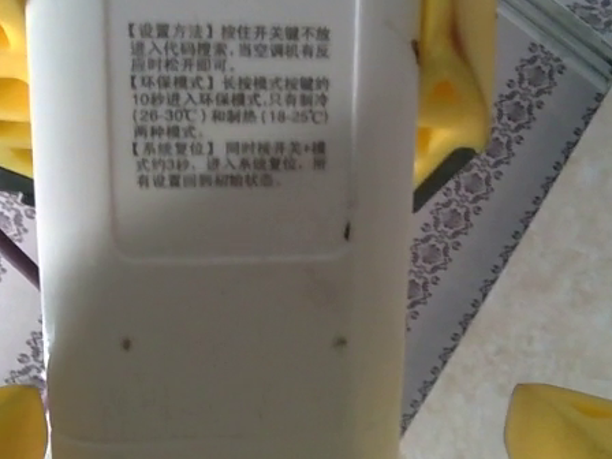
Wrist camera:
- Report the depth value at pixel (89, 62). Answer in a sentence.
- It's about 6.4 centimeters away.
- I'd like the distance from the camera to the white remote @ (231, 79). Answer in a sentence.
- I'd estimate 6.8 centimeters.
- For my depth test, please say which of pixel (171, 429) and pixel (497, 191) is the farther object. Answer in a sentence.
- Pixel (497, 191) lies farther out.
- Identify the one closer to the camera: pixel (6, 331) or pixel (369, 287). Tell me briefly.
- Going with pixel (369, 287).
